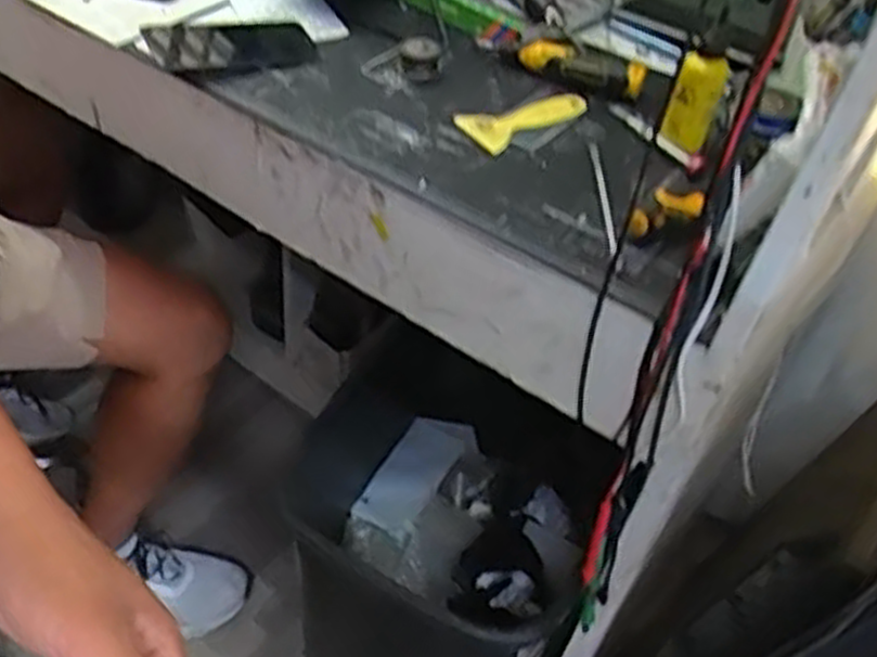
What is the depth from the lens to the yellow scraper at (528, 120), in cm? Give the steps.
Opposite edges: (457, 129), (587, 102)
True size parallel to the image plane ≈ 11.4 cm
Apparent size = √((587 − 457)² + (129 − 102)²) = 133 px
Focal length ≈ 870 px
Depth = focal length × true size ÷ apparent size = 870 × 11.4 ÷ 133 = 74.6 cm
